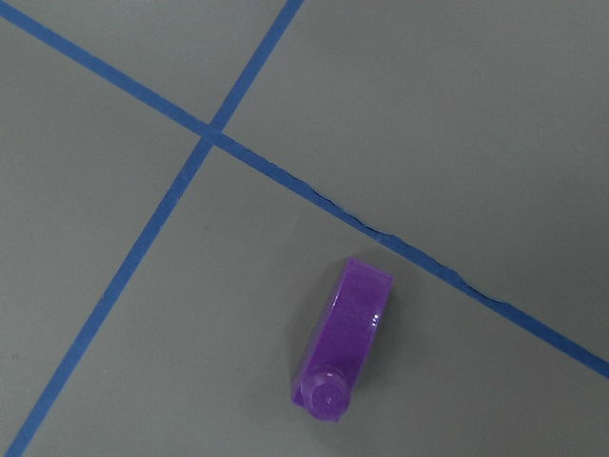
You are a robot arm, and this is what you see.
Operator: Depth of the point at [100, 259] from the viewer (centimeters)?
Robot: 29.6
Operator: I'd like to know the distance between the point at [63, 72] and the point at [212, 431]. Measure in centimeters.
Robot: 26.4
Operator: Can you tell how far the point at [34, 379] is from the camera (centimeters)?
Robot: 29.0
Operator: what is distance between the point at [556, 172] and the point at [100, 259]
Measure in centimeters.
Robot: 32.0
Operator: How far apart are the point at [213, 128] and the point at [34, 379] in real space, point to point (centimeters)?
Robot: 20.5
